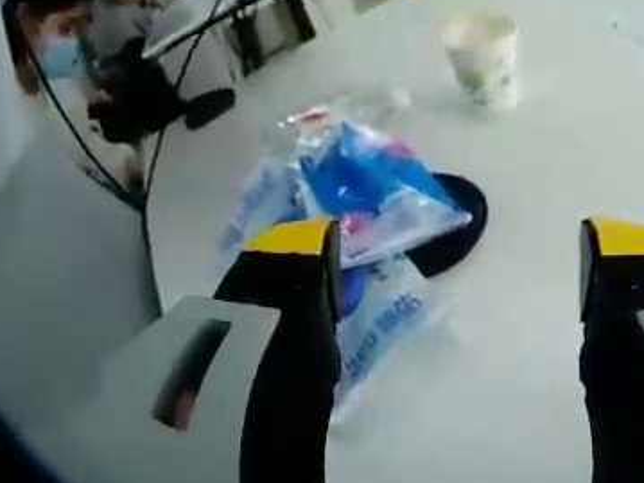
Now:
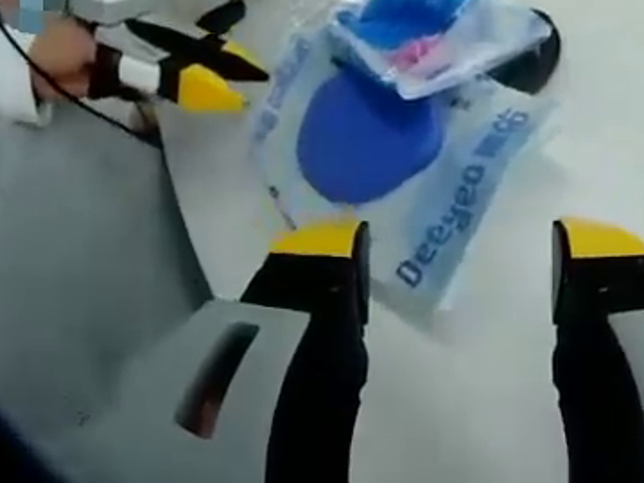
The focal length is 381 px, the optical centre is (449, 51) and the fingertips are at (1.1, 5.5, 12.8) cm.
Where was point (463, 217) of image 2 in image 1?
[356, 368]
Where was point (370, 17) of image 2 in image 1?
[326, 168]
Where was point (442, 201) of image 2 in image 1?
[348, 350]
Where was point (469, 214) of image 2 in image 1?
[360, 367]
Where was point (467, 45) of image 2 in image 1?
[388, 233]
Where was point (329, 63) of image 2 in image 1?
[288, 202]
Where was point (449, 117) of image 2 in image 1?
[368, 283]
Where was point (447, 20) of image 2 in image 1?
[376, 209]
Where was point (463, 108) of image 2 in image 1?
[379, 279]
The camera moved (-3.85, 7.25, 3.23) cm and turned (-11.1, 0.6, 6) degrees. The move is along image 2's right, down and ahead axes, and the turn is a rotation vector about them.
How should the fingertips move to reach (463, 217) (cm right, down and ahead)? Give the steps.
In image 1: (356, 368)
Lens distortion: too large to triangulate
Depth ≈ 13.4 cm
Right of the camera ≈ 0.5 cm
Down from the camera ≈ 6.3 cm
Offset = (right, down, depth) − fingertips = (0.5, 6.3, 13.4) − (1.1, 5.5, 12.8) = (-0.6, 0.8, 0.6) cm
Between the fingers? maybe
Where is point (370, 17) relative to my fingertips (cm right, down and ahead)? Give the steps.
In image 1: (326, 168)
Lens distortion: too large to triangulate
Depth ≈ 26.7 cm
Right of the camera ≈ -5.7 cm
Down from the camera ≈ -2.5 cm
Offset = (right, down, depth) − fingertips = (-5.7, -2.5, 26.7) − (1.1, 5.5, 12.8) = (-6.8, -8.0, 13.9) cm
Between the fingers? no
